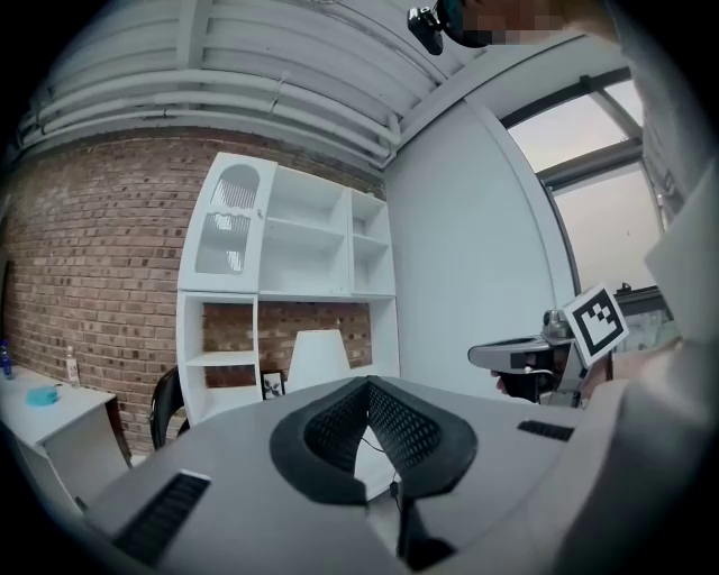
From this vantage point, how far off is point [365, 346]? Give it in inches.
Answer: 44.9 inches
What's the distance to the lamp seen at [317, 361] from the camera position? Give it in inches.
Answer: 19.0 inches
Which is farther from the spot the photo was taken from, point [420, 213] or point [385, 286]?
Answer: Point [420, 213]
